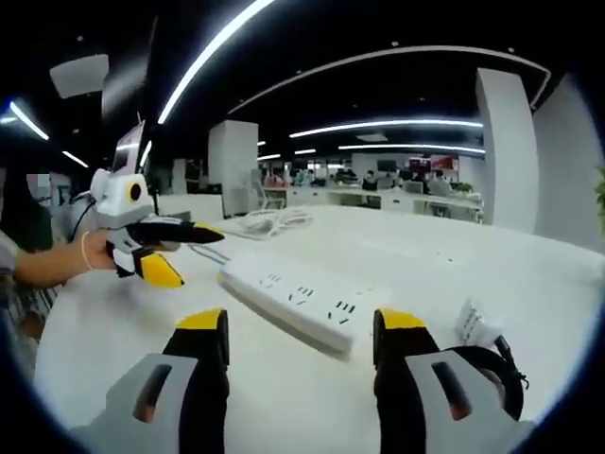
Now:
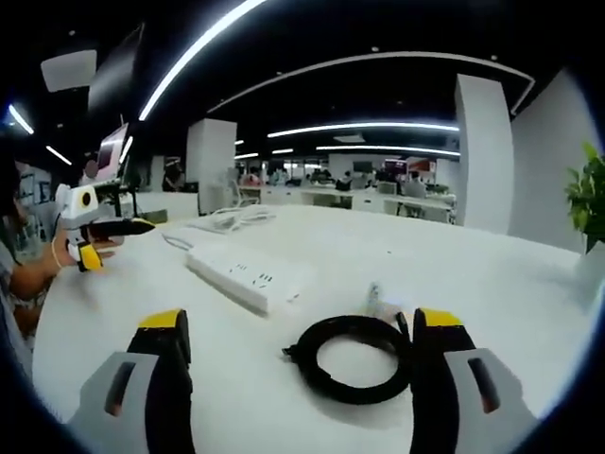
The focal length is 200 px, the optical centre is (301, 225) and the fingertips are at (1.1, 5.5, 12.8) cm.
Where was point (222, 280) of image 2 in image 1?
[278, 309]
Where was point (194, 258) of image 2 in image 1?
[234, 276]
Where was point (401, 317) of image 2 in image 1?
[502, 341]
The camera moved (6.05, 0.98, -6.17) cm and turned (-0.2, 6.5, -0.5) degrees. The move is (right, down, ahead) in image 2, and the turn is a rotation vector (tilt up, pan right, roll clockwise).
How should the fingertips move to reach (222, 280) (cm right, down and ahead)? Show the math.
Match in image 1: (278, 309)
Lens distortion: too large to triangulate
Estimated depth ≈ 24.2 cm
Right of the camera ≈ -10.3 cm
Down from the camera ≈ 7.2 cm
Offset = (right, down, depth) - fingertips = (-10.3, 7.2, 24.2) - (1.1, 5.5, 12.8) = (-11.4, 1.7, 11.4) cm
Between the fingers? no
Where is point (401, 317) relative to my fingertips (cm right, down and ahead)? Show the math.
Match in image 1: (502, 341)
Lens distortion: too large to triangulate
Estimated depth ≈ 15.7 cm
Right of the camera ≈ 9.4 cm
Down from the camera ≈ 8.6 cm
Offset = (right, down, depth) - fingertips = (9.4, 8.6, 15.7) - (1.1, 5.5, 12.8) = (8.3, 3.1, 2.9) cm
Between the fingers? no
